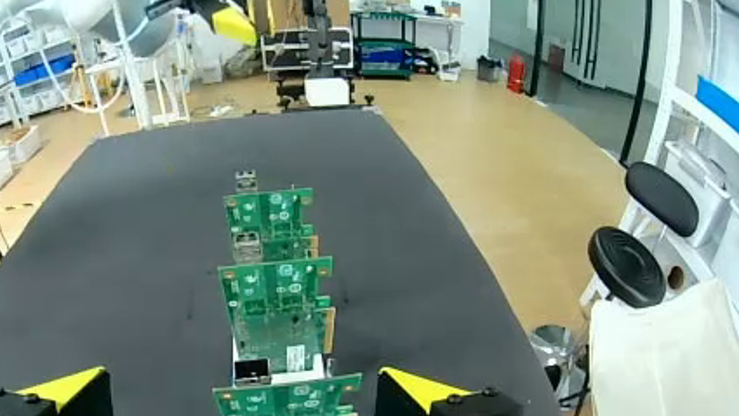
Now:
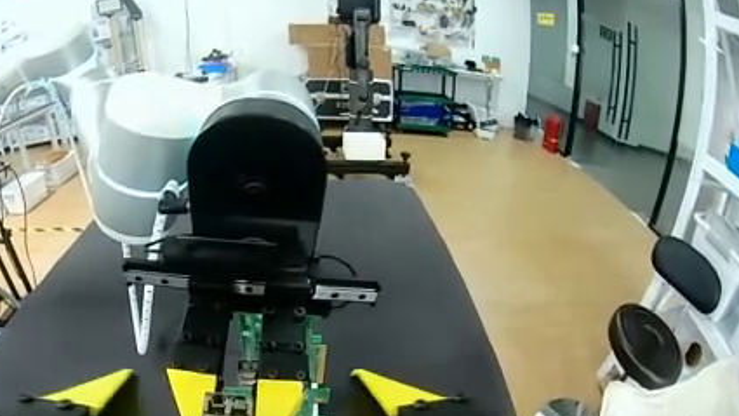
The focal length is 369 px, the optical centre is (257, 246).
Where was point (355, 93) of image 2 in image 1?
[314, 40]
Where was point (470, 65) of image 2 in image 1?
[429, 10]
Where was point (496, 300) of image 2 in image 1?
[472, 232]
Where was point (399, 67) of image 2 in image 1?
[357, 14]
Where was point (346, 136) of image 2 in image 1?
[308, 84]
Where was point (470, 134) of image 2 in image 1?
[433, 77]
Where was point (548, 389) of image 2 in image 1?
[533, 316]
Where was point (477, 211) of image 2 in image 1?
[445, 149]
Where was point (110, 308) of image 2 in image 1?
[90, 250]
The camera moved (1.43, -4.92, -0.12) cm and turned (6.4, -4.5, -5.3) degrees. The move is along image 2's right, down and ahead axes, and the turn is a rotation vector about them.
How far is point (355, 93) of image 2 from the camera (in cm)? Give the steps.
Same point in image 1: (314, 40)
Lens distortion: too large to triangulate
Depth by eye ≈ 226.7 cm
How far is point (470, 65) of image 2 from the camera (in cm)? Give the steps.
Same point in image 1: (429, 10)
Lens distortion: too large to triangulate
Depth by eye ≈ 340.3 cm
